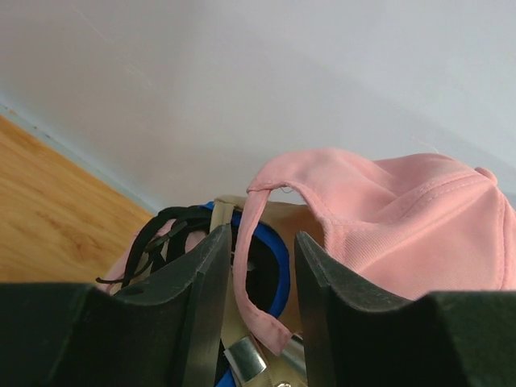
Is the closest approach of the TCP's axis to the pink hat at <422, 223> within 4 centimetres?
no

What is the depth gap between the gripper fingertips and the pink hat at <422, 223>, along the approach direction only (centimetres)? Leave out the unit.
1.3

